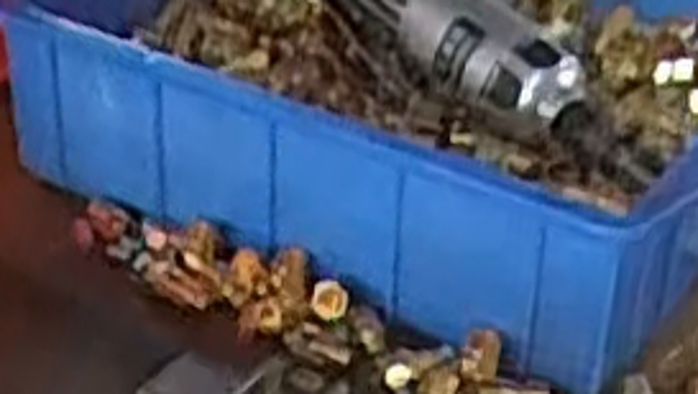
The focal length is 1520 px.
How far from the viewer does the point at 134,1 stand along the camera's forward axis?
0.707 metres

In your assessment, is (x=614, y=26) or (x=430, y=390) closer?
(x=430, y=390)

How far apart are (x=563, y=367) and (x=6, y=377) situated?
19.1 centimetres

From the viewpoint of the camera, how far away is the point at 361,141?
52.2 centimetres

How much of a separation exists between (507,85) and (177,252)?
140 millimetres

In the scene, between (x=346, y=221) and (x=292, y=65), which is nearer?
(x=346, y=221)

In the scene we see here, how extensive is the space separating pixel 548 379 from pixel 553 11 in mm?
181

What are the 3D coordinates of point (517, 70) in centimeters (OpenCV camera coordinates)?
(6.2, -4.7, 57.3)

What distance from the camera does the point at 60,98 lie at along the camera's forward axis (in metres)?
0.614

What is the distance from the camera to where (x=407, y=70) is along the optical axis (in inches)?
25.02

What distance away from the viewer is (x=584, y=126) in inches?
21.97

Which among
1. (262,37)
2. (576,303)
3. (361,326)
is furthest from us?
(262,37)

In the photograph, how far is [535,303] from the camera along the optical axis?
0.510 m

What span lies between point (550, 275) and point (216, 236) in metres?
0.142

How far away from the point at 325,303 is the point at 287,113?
74mm

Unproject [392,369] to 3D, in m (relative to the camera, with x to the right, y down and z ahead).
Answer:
(0.015, 0.060, 0.532)

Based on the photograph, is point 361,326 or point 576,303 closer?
point 576,303

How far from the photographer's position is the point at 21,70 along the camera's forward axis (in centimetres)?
62.5

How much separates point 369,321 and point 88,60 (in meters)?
0.150

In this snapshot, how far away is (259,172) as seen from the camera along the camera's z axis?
1.832 feet

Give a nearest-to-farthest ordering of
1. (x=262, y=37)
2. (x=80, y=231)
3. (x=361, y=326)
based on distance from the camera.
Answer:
(x=361, y=326) < (x=80, y=231) < (x=262, y=37)

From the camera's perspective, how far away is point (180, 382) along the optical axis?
50.7 cm

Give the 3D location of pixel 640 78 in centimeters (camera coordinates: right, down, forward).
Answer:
(11.6, -4.8, 62.3)
